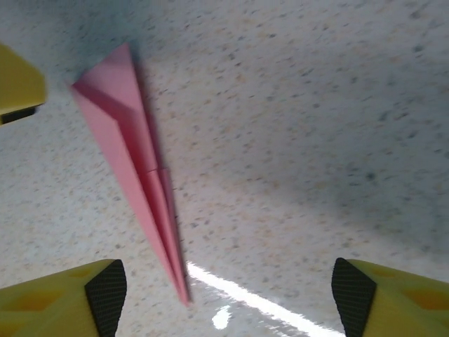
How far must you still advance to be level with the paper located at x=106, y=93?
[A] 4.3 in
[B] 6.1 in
B
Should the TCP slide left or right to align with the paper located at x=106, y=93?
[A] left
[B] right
A
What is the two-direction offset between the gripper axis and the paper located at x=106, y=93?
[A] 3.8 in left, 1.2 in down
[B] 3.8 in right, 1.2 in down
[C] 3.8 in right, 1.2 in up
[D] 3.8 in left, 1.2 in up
D
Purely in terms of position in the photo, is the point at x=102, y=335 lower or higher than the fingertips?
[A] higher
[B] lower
B
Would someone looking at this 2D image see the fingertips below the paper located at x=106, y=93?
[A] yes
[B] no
A
